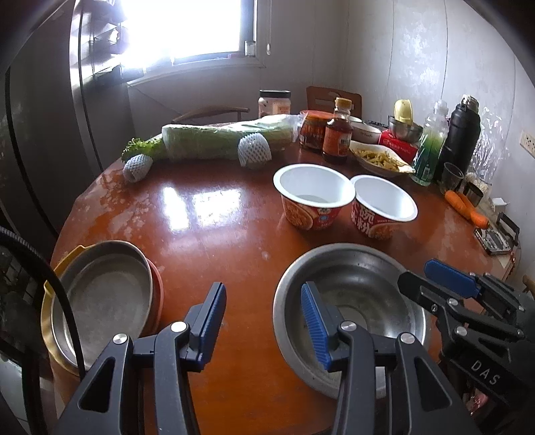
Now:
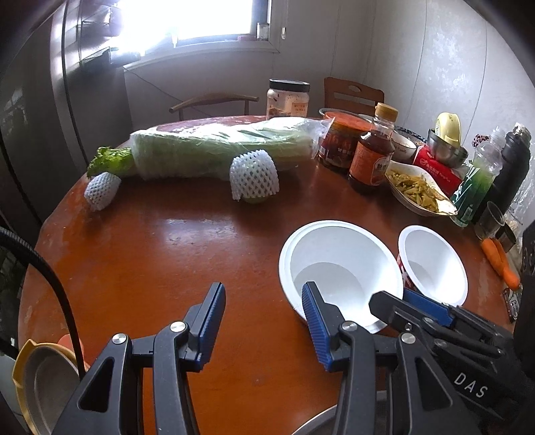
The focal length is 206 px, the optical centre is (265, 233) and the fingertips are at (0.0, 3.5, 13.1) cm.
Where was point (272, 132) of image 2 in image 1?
[264, 124]
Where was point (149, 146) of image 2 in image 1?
[177, 135]
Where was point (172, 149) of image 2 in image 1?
[195, 136]
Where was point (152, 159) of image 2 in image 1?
[179, 145]
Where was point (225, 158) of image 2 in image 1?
[233, 142]
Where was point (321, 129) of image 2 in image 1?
[299, 121]
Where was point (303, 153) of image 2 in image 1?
[286, 137]
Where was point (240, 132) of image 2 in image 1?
[242, 126]
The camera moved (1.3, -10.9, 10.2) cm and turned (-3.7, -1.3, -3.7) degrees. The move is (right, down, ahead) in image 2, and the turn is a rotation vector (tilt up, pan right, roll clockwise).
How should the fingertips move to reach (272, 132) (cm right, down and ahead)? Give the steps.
In image 1: (264, 124)
Lens distortion: too large to triangulate
Estimated depth ≈ 28.3 cm
Right of the camera ≈ 1.1 cm
Down from the camera ≈ -15.2 cm
From the fingertips = (right, down, depth) - fingertips = (1.1, -15.2, 28.3) - (0.0, 3.5, 13.1) = (1.1, -18.7, 15.2) cm
Between the fingers? no
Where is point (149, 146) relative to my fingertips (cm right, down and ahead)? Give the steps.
In image 1: (177, 135)
Lens distortion: too large to triangulate
Estimated depth ≈ 24.5 cm
Right of the camera ≈ -16.9 cm
Down from the camera ≈ -12.8 cm
From the fingertips = (right, down, depth) - fingertips = (-16.9, -12.8, 24.5) - (0.0, 3.5, 13.1) = (-16.9, -16.3, 11.4) cm
Between the fingers? no
